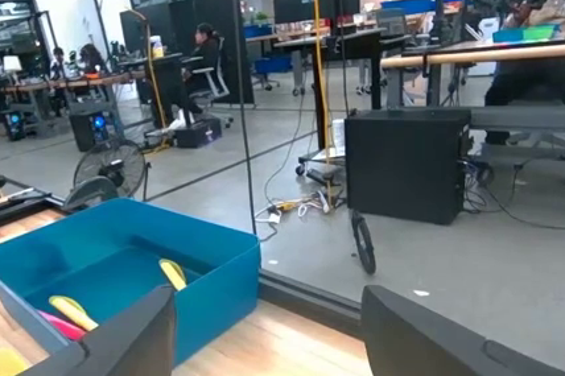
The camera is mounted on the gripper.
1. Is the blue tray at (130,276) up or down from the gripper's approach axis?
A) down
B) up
A
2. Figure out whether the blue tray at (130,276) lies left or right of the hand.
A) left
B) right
A
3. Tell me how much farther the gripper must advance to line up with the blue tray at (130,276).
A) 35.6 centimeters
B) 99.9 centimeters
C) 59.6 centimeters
A
